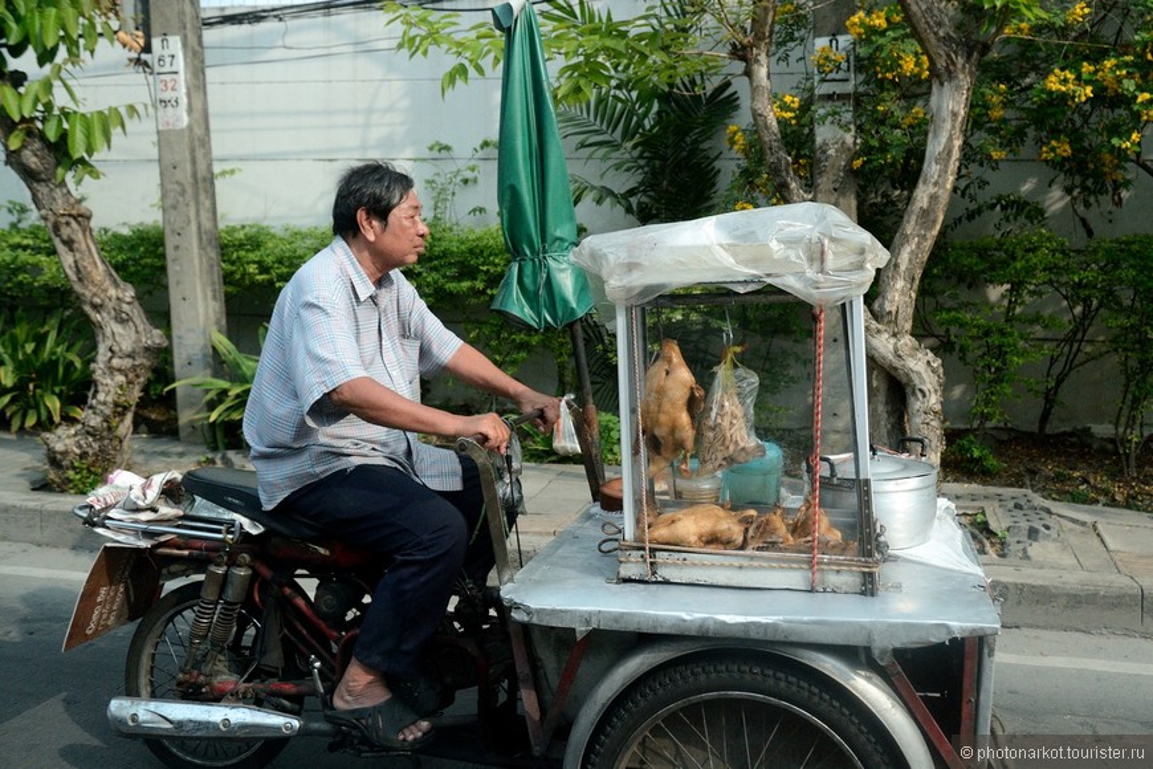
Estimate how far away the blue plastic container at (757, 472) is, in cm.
315.6
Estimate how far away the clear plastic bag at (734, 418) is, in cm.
300.2
